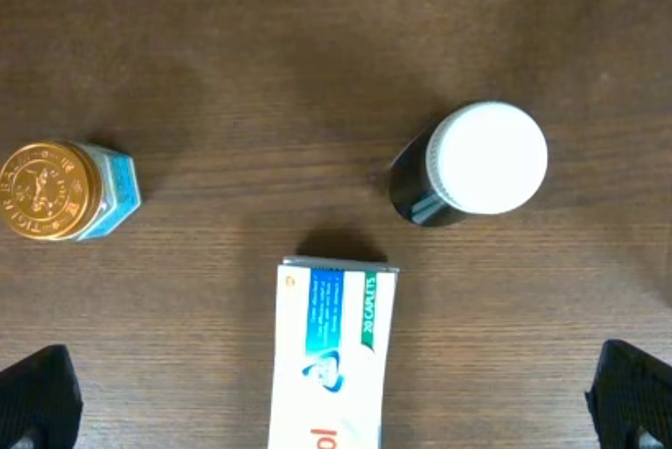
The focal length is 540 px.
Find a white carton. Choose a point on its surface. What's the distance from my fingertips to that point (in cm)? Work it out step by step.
Where the fingertips would meet: at (334, 373), depth ≈ 9.5 cm
White carton: at (332, 291), depth ≈ 22.1 cm
Forward = object depth - fingertip depth = 22.1 - 9.5 = 12.6 cm
Right of the fingertips ≈ -0.2 cm
Down from the fingertips ≈ 1.1 cm
Distance = √(forward² + right² + down²) = √(12.6² + (-0.2)² + 1.1²) = 12.6 cm
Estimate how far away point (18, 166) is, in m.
0.207
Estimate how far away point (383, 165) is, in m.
0.253
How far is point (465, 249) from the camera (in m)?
0.251
